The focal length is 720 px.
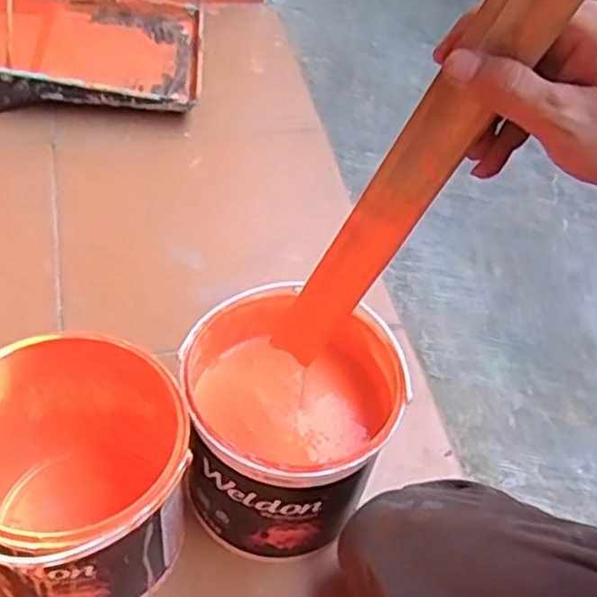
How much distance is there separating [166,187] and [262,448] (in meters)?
0.527

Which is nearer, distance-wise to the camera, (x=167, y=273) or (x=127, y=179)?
(x=167, y=273)

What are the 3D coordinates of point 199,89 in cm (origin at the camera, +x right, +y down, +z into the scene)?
(-15.3, -31.9, 112.8)

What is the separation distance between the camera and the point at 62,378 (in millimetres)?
616

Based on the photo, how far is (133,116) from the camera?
3.565ft

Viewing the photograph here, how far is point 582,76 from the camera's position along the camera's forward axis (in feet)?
1.071

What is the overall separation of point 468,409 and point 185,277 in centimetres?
37.8

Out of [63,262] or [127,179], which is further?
[127,179]

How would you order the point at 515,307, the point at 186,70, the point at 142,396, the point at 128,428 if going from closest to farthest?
the point at 142,396 < the point at 128,428 < the point at 515,307 < the point at 186,70

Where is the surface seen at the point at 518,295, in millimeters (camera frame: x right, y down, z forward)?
(304, -3, 996)

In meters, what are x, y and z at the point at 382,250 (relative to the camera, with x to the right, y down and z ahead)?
(0.055, -0.031, 0.472)

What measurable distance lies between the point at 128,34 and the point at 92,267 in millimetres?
504

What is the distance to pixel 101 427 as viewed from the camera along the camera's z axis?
69.1cm

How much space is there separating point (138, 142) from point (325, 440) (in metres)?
0.626

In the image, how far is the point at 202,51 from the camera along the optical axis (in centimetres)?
117.4

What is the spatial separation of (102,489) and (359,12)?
1.131 metres

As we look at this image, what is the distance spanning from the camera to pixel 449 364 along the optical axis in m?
0.854

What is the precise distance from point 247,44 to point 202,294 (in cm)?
54.5

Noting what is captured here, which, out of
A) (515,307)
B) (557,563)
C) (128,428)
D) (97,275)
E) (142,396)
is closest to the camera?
(557,563)

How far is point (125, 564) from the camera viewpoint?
54.2 cm

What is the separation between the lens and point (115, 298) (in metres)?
0.864

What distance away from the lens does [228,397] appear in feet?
2.039

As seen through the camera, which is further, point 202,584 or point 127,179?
point 127,179
